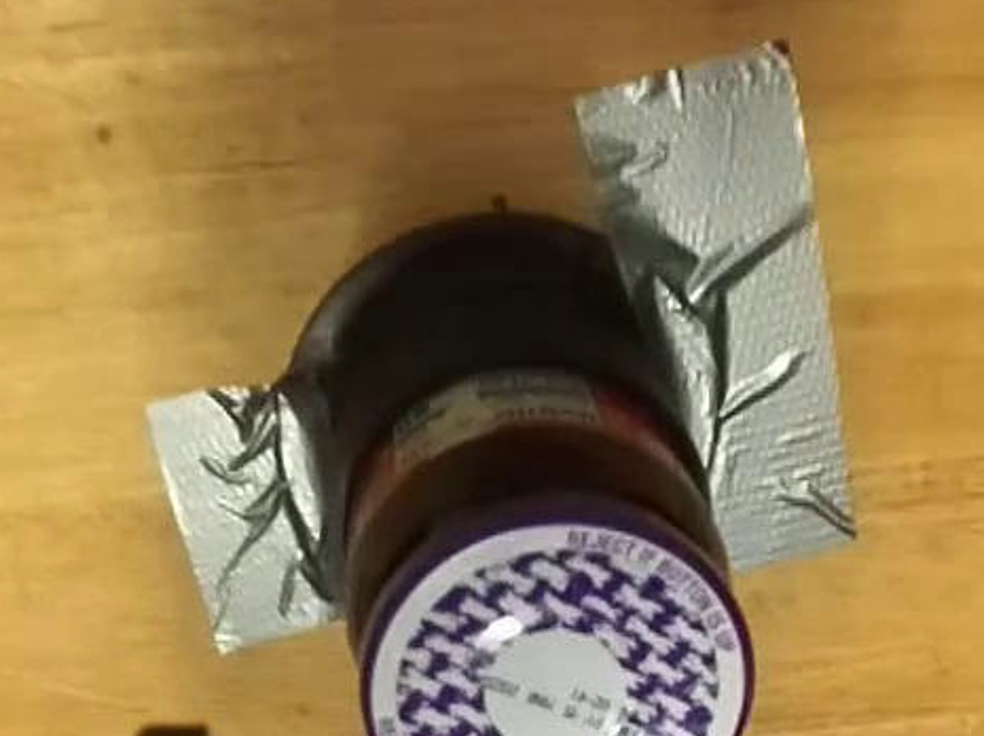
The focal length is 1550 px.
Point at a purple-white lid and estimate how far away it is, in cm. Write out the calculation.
Position in the image: (557, 641)
Opposite edges: (360, 672), (752, 665)
Apparent size = √((752 − 360)² + (672 − 665)²) = 392 px
Physical size ≈ 6.3 cm
Distance = focal length × physical size / apparent size = 1550 × 6.3 / 392 = 24.9 cm
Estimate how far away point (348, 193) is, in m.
0.36
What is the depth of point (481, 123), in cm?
35.0
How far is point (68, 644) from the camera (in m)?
0.41
